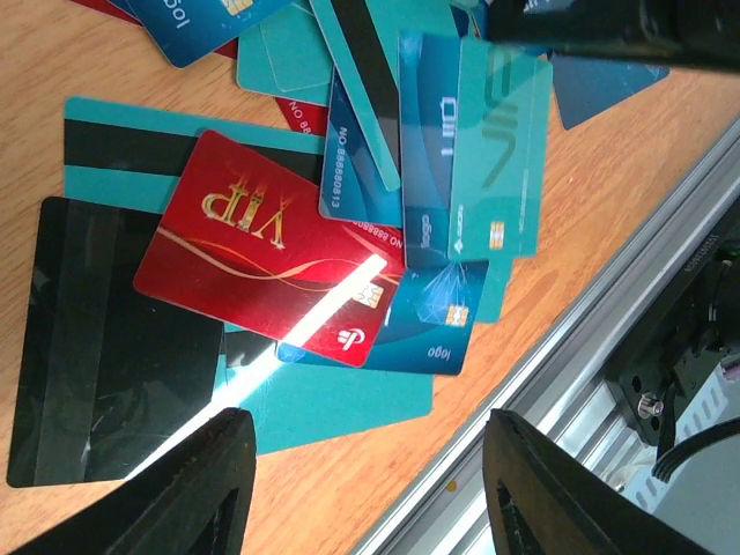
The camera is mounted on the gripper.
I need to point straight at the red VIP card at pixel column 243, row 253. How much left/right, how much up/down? 42 millimeters to the left, 14 millimeters up
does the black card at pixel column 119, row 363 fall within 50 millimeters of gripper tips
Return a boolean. false
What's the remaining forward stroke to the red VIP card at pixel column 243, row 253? 64 millimeters
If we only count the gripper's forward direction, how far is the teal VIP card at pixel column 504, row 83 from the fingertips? 128 millimeters
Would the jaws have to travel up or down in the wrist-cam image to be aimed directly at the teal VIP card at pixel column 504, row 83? up
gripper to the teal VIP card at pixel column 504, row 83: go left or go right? right
